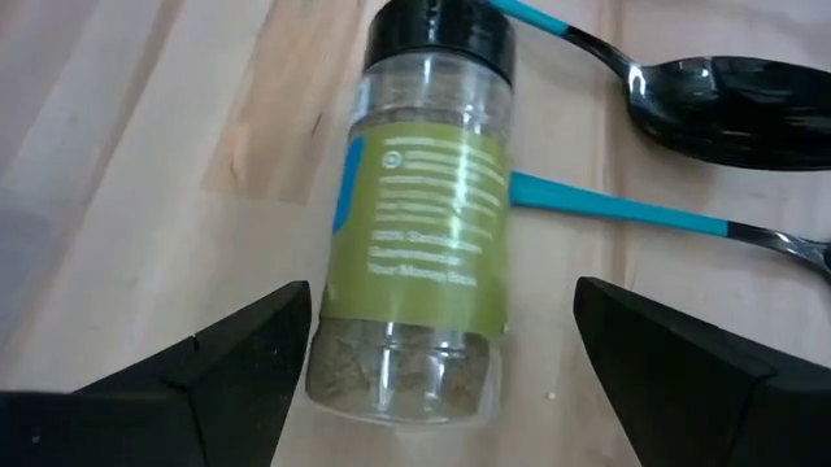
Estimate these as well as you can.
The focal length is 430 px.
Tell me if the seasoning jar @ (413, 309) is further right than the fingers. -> no
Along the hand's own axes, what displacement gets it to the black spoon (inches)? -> 3.3 inches to the right, 1.8 inches up, 1.3 inches forward
